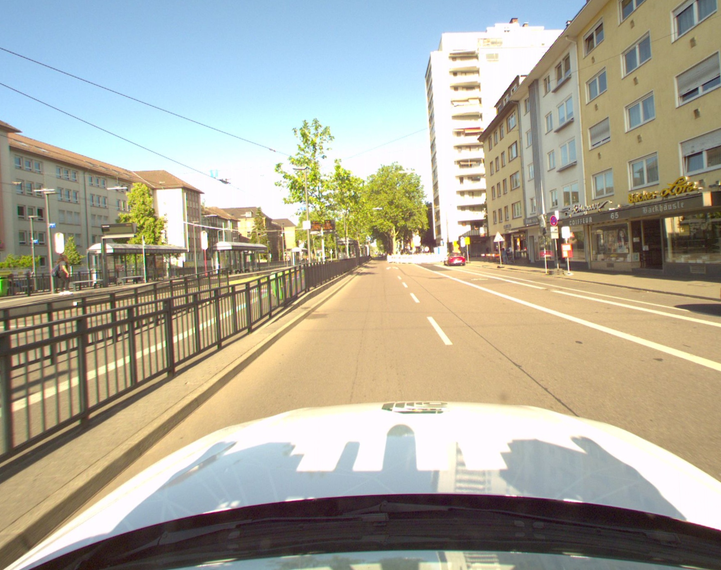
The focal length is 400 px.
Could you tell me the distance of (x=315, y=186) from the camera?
1844 cm

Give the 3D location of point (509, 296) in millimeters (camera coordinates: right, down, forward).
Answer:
(5156, 399, 13273)

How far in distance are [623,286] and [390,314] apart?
33.5 ft

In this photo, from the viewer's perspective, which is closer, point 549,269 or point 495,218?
point 549,269

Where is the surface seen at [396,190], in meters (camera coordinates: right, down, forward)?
(7.31, -18.07, 76.01)

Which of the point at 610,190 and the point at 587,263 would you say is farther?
the point at 587,263

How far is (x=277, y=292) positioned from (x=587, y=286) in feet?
42.5

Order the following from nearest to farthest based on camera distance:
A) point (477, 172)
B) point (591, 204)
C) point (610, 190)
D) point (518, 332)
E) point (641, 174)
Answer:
point (518, 332)
point (641, 174)
point (610, 190)
point (591, 204)
point (477, 172)

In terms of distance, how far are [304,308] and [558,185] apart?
22.5 m

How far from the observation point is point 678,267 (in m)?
15.7

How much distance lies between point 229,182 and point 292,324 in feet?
44.0

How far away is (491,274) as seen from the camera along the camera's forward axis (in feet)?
84.3

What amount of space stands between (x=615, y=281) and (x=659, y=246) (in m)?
5.22

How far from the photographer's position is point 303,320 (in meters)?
9.86

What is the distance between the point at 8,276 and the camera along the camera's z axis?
42.7 m

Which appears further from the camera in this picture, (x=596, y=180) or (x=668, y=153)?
(x=596, y=180)

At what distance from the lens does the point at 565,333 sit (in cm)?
696

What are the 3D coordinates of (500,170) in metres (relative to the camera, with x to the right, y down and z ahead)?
(14.64, -11.66, 39.37)

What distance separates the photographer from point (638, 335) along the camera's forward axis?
21.3 feet

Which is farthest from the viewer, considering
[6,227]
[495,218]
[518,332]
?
[6,227]

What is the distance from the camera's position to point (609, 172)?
803 inches

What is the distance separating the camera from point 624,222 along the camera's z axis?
62.9 ft

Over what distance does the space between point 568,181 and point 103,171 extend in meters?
77.0
